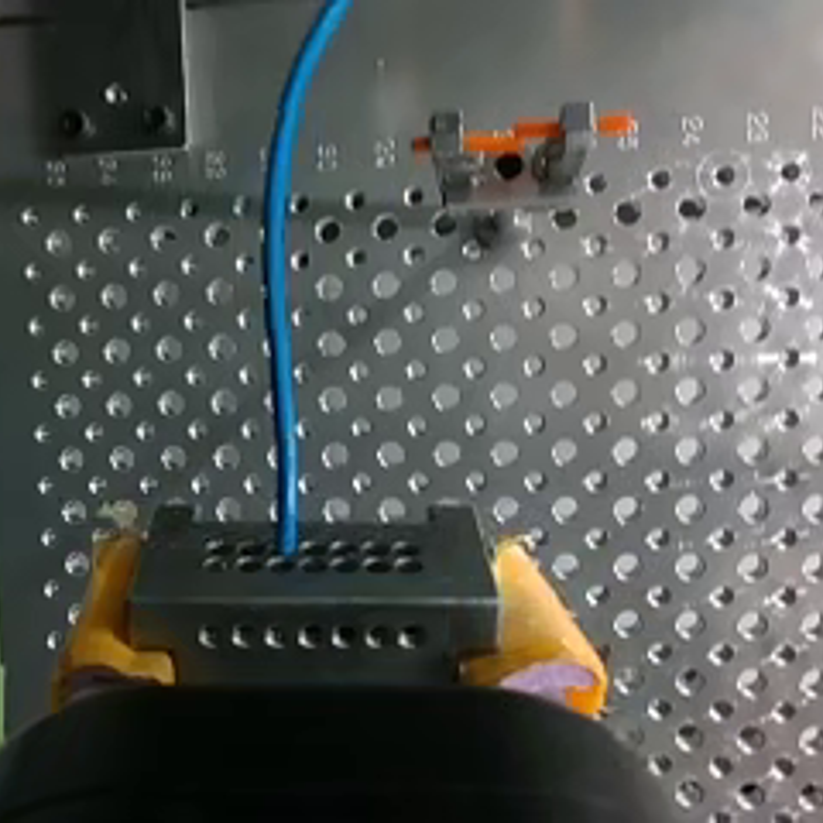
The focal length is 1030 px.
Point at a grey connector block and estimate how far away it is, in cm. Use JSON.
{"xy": [310, 574], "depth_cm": 11.7}
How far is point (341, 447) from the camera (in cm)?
37.0
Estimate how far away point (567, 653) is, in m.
0.112
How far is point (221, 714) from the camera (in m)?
0.085
